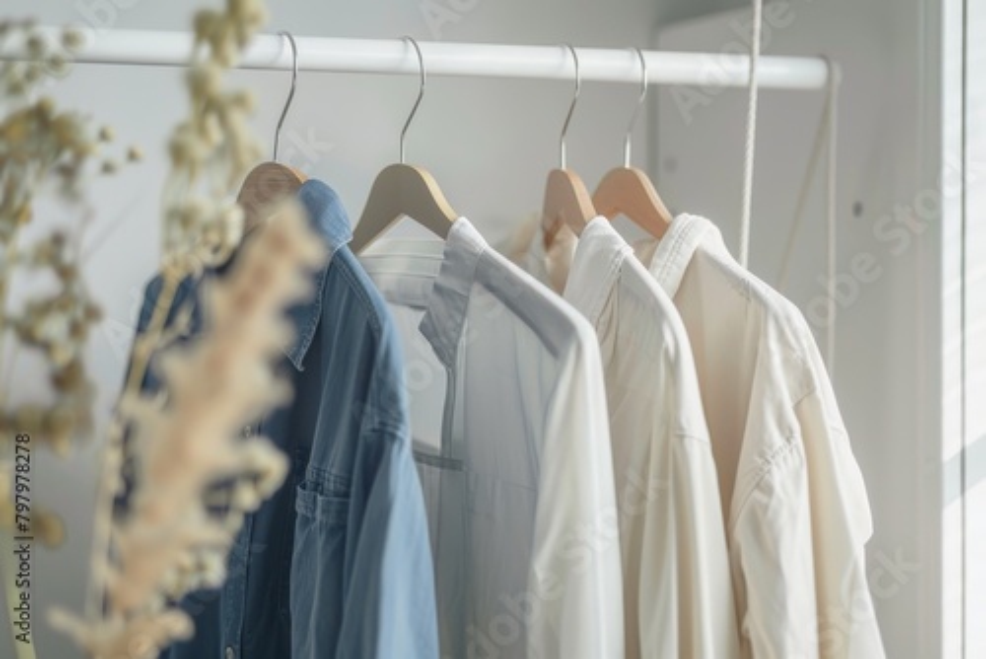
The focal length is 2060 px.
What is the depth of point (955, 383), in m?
1.754
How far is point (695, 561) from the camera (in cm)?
149.4
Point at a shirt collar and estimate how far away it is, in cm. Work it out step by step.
Position in the image: (334, 239)
Endpoints: (298, 369), (328, 186)
Apparent span = sqrt((328 - 298)^2 + (369 - 186)^2) = 185 px
True span: about 14.1 cm
Depth = focal length * true span / apparent span = 2060 * 14.1 / 185 = 157.0 cm
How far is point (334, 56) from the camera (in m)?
1.586
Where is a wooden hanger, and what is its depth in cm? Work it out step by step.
Position in the image: (403, 192)
Endpoints: (357, 253), (417, 42)
Apparent span = sqrt((417 - 357)^2 + (253 - 42)^2) = 219 px
True span: about 17.7 cm
Depth = focal length * true span / apparent span = 2060 * 17.7 / 219 = 166.5 cm
